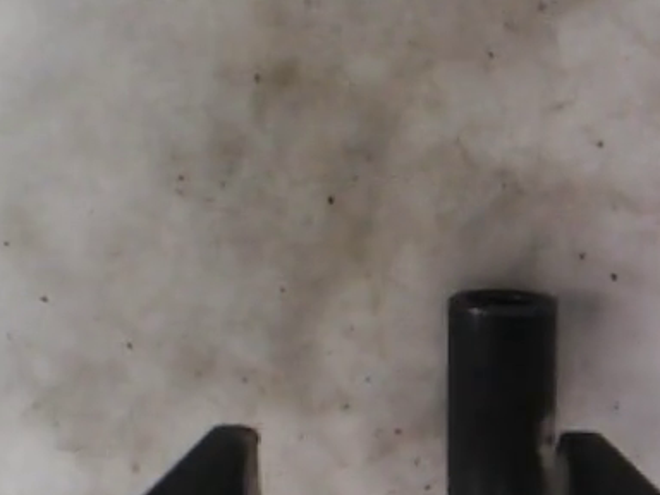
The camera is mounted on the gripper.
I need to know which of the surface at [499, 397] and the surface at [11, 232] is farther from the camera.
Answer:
the surface at [11, 232]
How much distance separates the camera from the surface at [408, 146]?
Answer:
14.3 centimetres
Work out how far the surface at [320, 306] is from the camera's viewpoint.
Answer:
14.9 centimetres
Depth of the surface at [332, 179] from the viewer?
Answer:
14.5 centimetres
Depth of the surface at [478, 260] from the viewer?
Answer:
14.4 centimetres
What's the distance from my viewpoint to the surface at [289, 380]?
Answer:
15.2 centimetres
